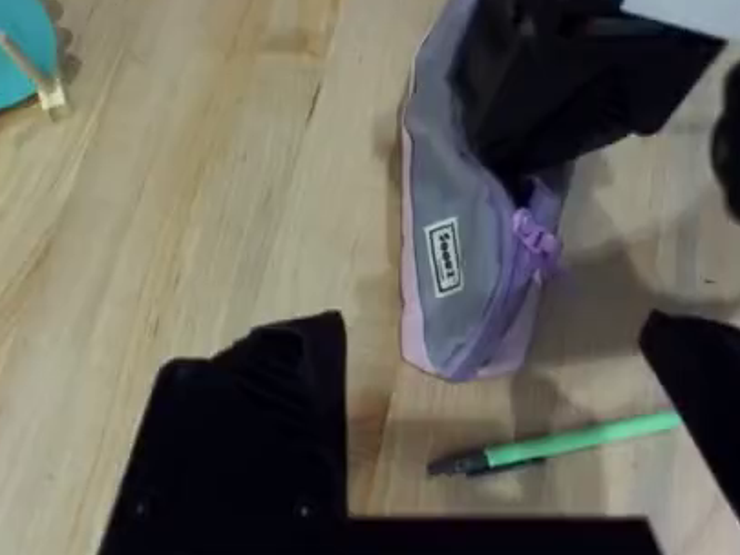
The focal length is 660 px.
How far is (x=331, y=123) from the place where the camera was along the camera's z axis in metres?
0.43

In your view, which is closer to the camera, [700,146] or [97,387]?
[97,387]

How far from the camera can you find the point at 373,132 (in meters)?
0.43

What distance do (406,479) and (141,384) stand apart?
16.3 cm

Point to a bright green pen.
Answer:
[567, 444]

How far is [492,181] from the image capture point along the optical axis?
1.023ft

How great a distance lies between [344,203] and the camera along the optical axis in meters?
0.42

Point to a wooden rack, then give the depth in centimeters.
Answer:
(31, 72), 40.2 centimeters

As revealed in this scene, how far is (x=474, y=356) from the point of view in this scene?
1.134 feet

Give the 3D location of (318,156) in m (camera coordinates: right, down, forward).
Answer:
(-0.033, -0.078, 0.428)

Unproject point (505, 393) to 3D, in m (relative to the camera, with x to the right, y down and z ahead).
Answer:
(0.077, 0.067, 0.385)

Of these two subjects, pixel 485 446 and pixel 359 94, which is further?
pixel 359 94

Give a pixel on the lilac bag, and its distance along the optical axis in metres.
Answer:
[468,260], 0.323 metres

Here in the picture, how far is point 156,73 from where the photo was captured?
44.7 cm

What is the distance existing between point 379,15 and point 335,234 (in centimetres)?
16.2

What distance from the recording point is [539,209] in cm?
31.7

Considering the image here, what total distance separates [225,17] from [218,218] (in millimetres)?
149

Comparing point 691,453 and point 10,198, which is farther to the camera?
point 10,198

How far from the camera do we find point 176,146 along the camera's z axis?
431 millimetres

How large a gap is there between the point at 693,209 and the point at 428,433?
0.702 feet
